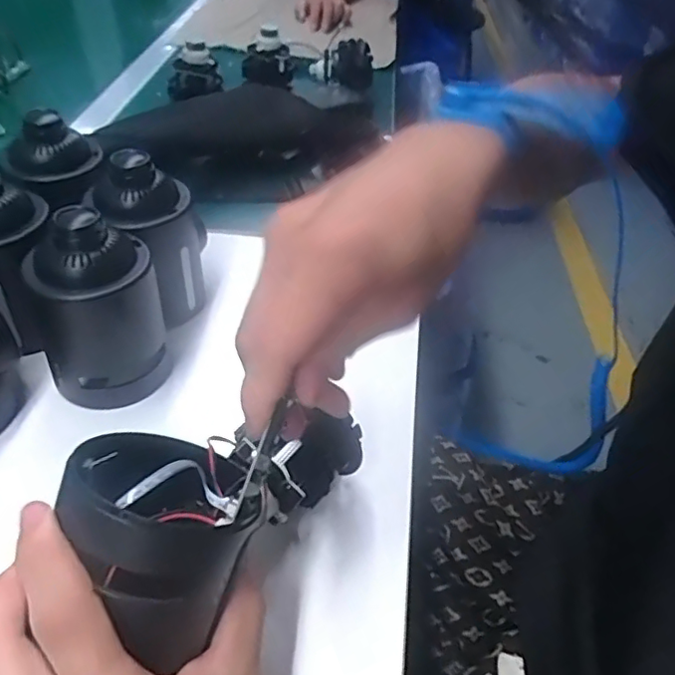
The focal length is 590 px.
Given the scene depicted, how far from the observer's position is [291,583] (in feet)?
1.025

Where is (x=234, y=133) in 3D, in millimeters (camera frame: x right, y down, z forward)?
(-109, -215, 619)

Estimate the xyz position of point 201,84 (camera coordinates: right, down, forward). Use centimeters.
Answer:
(-17.3, -32.3, 74.7)

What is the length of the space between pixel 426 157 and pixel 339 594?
224mm

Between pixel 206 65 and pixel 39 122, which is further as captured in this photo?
pixel 206 65

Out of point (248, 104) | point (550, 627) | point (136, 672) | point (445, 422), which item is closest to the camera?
point (136, 672)

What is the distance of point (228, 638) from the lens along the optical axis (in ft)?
0.759

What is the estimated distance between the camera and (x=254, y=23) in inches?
51.23

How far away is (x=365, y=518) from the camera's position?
1.117 feet

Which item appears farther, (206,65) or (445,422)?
(206,65)

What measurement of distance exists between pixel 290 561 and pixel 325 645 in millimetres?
46

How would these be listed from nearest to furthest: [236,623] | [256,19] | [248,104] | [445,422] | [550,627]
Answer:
[236,623]
[550,627]
[445,422]
[248,104]
[256,19]

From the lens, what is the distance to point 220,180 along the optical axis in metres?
0.626

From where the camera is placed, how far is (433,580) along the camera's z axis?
42.2 centimetres

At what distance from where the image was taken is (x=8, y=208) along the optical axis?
370mm

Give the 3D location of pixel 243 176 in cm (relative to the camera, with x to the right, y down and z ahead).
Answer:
(-10.4, -17.8, 64.7)

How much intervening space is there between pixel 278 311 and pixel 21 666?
15.0 centimetres

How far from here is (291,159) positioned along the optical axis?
0.692 meters

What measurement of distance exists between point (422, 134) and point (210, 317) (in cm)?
28.9

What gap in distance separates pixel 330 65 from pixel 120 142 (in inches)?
14.07

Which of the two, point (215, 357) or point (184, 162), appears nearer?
point (215, 357)

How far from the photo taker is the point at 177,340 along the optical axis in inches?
17.92

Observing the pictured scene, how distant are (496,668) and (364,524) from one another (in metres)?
0.144
